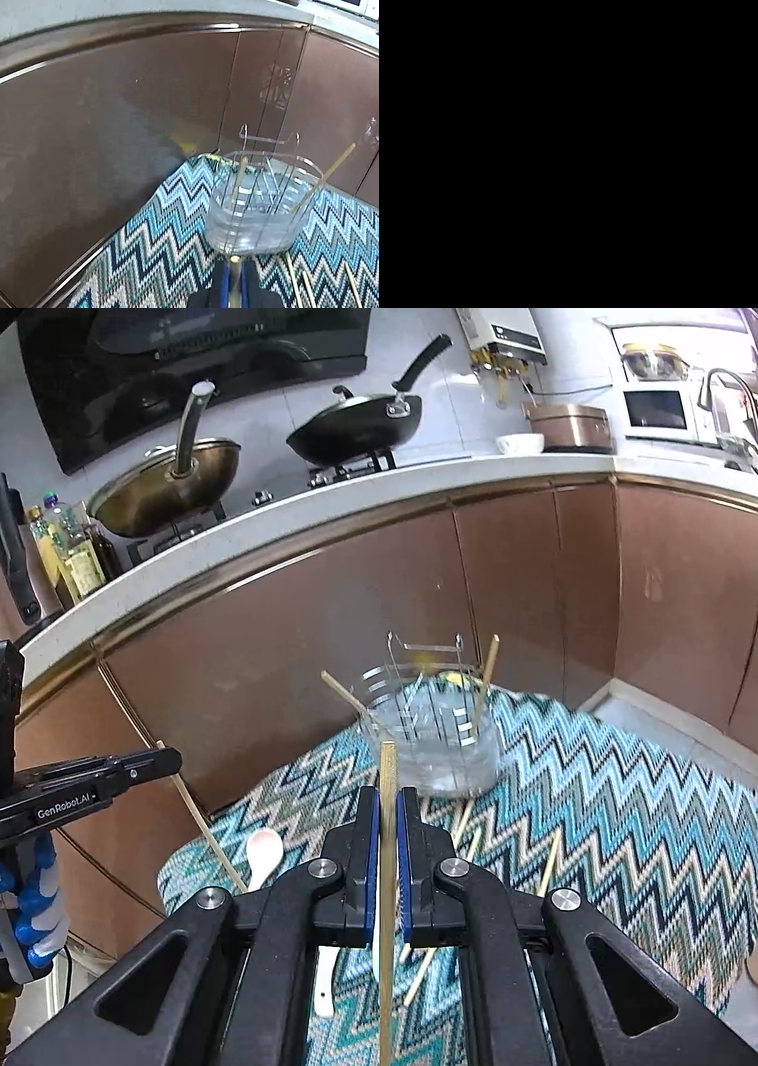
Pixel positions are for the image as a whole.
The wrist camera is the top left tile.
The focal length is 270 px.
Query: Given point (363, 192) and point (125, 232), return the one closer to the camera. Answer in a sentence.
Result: Point (125, 232) is nearer the lens.
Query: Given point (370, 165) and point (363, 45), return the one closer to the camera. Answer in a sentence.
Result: Point (363, 45) is nearer the lens.
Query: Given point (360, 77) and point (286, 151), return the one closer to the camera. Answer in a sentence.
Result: Point (360, 77) is nearer the lens.
